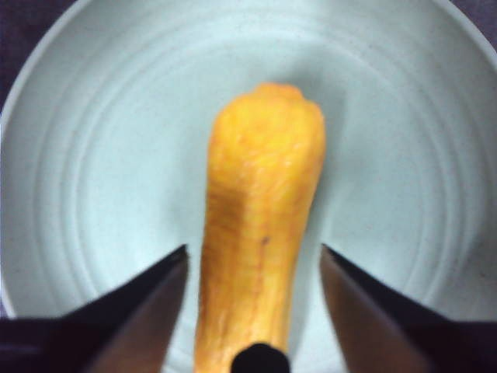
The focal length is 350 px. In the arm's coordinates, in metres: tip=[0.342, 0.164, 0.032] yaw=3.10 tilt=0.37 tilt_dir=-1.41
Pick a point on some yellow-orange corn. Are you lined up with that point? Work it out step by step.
Yellow-orange corn: pixel (260, 233)
Going straight down, the gripper lands at: (254, 253)
Gap right in the picture ≈ 0.003 m
Gap up in the picture ≈ 0.011 m
Picture right, in the arm's axes = (cos(yaw), sin(yaw)) = (cos(3.10), sin(3.10)) = (-0.999, 0.042)
Picture up, in the arm's axes = (-sin(yaw), cos(yaw)) = (-0.042, -0.999)
Move = gap right · picture right + gap up · picture up = 0.003 · (-0.999, 0.042) + 0.011 · (-0.042, -0.999) = (-0.003, -0.011) m
Goal = tip + move = (0.342, 0.164) + (-0.003, -0.011) = (0.339, 0.153) m
Length of the move = √((-0.003)² + (-0.011)²) = 0.011 m
Lined up (within 0.02 m)? 0.011 < 0.02, so yes
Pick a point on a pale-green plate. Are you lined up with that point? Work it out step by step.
Pale-green plate: pixel (93, 155)
Going straight down, the gripper lands at: (254, 253)
Gap right in the picture ≈ -0.071 m
Gap up in the picture ≈ 0.037 m
Picture right, in the arm's axes = (cos(yaw), sin(yaw)) = (cos(3.10), sin(3.10)) = (-0.999, 0.042)
Picture up, in the arm's axes = (-sin(yaw), cos(yaw)) = (-0.042, -0.999)
Move = gap right · picture right + gap up · picture up = -0.071 · (-0.999, 0.042) + 0.037 · (-0.042, -0.999) = (0.069, -0.040) m
Goal = tip + move = (0.342, 0.164) + (0.069, -0.040) = (0.411, 0.124) m
Length of the move = √(0.069² + (-0.040)²) = 0.080 m
Lined up (within 0.02 m)? 0.080 ≥ 0.02, so no
